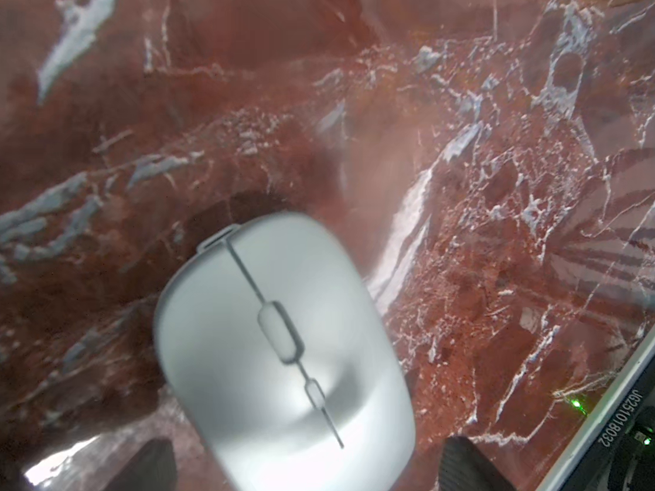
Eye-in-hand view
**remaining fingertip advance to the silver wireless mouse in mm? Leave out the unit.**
10

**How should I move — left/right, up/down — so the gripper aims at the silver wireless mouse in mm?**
left 7, up 19

